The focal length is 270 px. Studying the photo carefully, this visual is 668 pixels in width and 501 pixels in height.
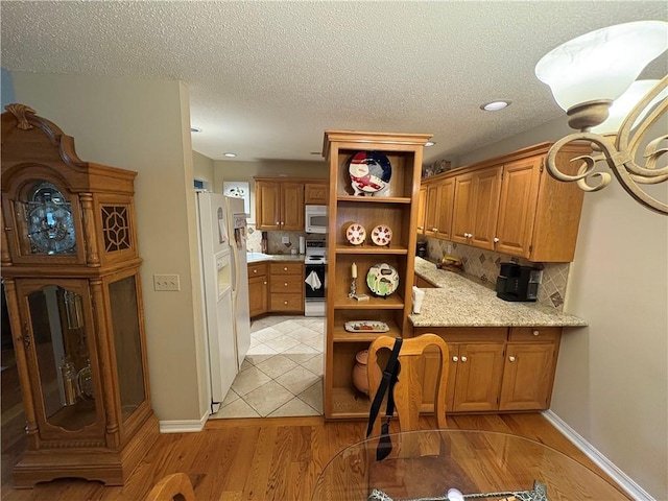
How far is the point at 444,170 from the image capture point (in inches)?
146

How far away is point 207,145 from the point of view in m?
3.30

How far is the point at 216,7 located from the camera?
108 centimetres

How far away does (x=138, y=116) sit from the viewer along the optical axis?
1.69m

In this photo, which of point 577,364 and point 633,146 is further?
point 577,364

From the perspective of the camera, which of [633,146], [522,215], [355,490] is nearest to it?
[633,146]

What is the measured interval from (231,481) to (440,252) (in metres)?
3.63

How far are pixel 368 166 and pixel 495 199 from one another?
1.26 metres

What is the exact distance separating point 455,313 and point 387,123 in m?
1.67

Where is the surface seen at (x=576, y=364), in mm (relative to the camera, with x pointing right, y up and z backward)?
(1758, -828, -1980)

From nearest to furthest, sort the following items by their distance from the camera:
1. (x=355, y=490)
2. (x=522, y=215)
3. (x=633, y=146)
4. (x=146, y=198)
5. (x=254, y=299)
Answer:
1. (x=633, y=146)
2. (x=355, y=490)
3. (x=146, y=198)
4. (x=522, y=215)
5. (x=254, y=299)

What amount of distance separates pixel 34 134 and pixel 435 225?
11.9 ft

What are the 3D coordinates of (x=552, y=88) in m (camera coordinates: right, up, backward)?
(0.60, 0.44, -0.75)

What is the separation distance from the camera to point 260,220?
4.26 m

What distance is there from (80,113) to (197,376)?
1862 mm

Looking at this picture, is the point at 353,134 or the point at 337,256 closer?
the point at 353,134

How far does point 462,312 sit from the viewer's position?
6.97ft

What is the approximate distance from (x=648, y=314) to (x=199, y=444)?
2958mm

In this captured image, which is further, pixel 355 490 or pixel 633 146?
pixel 355 490

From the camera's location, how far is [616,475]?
5.58 ft

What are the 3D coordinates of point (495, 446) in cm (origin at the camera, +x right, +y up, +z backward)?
(92, -112, -156)

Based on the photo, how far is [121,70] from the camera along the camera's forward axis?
1.57m

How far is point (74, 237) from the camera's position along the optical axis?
1.46 meters
